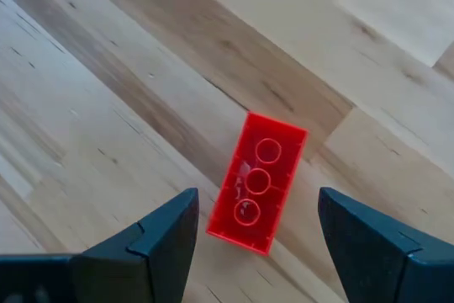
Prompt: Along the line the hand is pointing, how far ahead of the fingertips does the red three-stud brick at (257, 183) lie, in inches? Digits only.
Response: 1.0

